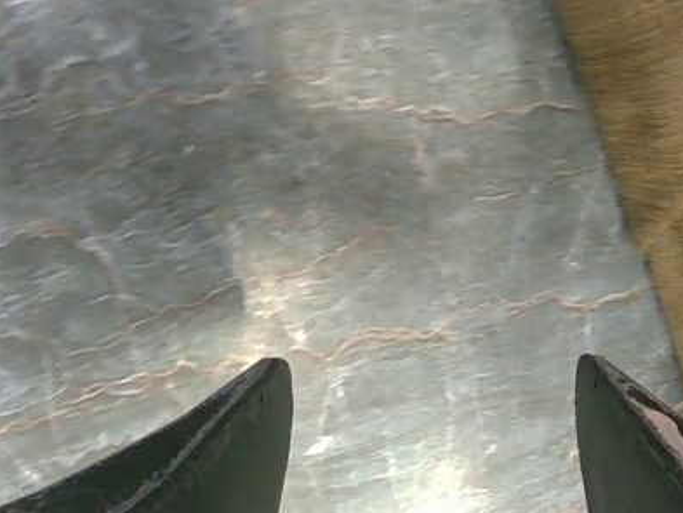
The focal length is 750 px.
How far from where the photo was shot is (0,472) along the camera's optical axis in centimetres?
16.2

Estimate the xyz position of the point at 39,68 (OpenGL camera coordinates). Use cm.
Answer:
(-5.0, 3.1, -13.4)

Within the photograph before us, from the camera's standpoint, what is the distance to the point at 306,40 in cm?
14.6

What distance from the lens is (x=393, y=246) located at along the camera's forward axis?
17.1cm

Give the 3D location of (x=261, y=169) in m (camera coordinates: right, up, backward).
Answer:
(-0.015, 0.017, -0.154)

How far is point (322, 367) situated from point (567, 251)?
6.9 cm

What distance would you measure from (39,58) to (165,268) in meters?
0.045

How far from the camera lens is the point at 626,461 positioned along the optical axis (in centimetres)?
10.1

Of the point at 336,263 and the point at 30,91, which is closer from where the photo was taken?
the point at 30,91

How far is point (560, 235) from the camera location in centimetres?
18.6

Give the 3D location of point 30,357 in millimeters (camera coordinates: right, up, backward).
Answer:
(-60, -20, -154)

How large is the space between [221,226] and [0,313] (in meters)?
0.043

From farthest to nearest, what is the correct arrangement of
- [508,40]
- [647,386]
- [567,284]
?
[647,386]
[567,284]
[508,40]

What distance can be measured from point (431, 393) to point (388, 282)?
37 millimetres

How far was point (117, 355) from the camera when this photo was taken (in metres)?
0.160

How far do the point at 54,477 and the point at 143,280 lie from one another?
0.049m

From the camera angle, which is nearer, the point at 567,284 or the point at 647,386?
the point at 567,284

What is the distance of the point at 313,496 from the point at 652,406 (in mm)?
109

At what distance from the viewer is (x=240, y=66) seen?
0.145 meters

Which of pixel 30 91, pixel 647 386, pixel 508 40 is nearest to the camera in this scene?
pixel 30 91

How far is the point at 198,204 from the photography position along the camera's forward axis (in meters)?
0.153

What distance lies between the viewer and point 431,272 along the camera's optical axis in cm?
17.8

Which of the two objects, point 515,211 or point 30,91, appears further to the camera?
point 515,211
